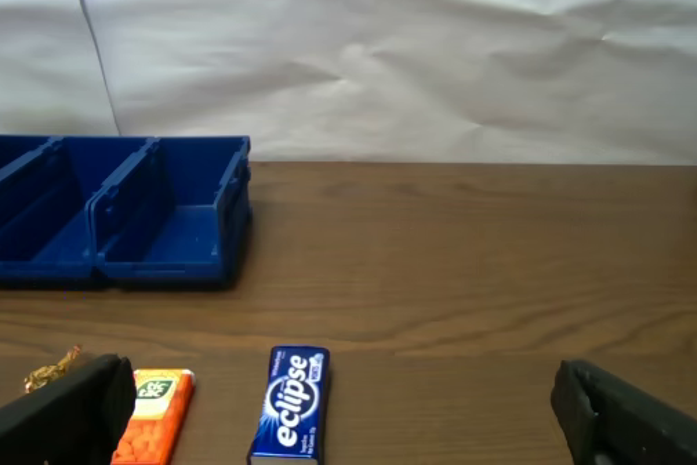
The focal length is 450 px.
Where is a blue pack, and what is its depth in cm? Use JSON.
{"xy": [287, 442], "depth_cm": 23.7}
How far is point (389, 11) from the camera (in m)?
0.51
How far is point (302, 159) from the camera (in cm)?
59.8
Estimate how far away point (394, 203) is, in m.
0.52
